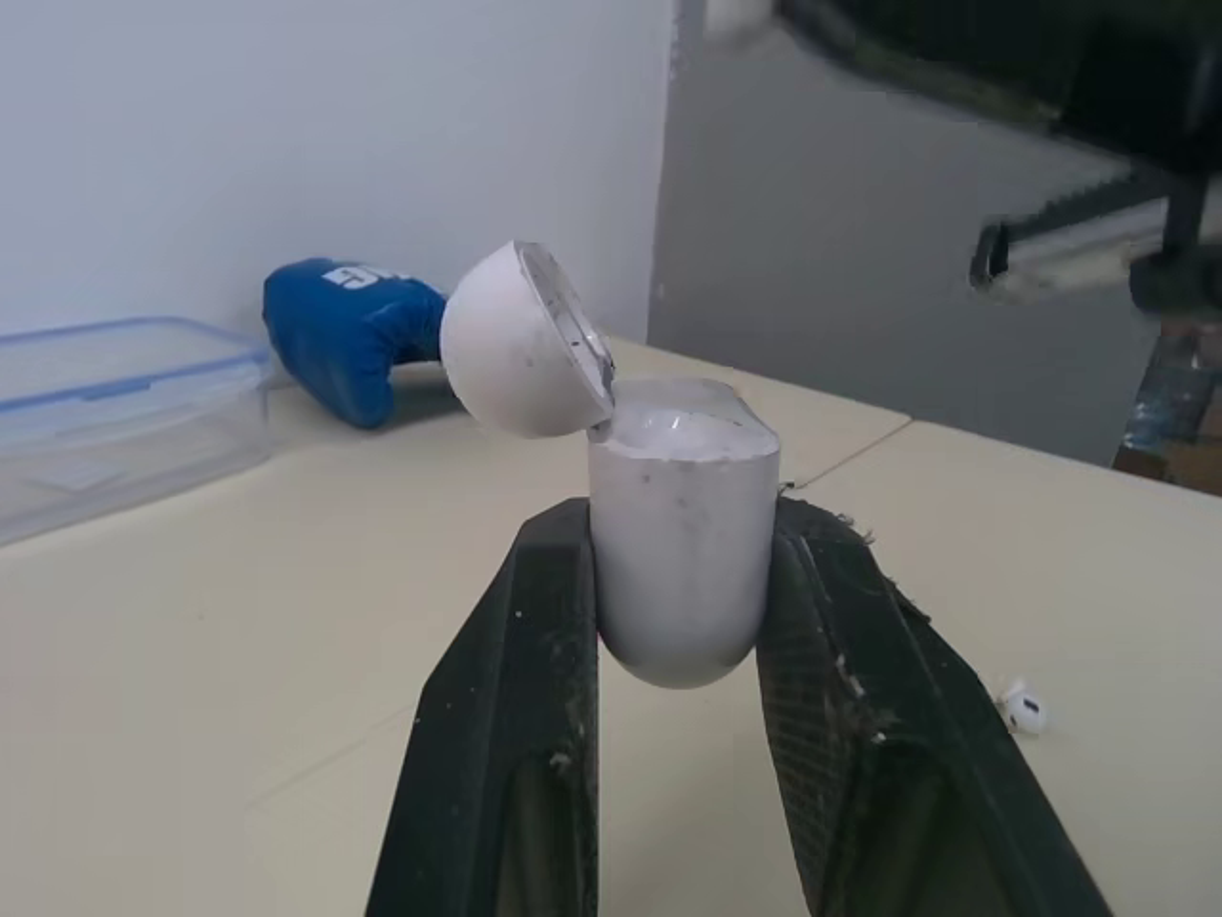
Prompt: Set the gripper width for the lid near (527, 362): how wide is it?
Response: 0.6 inches

Prompt: Distance of the lid near (527, 362) from the lens?
1: 2.8 inches
2: 7.7 inches
3: 4.7 inches
Response: 1

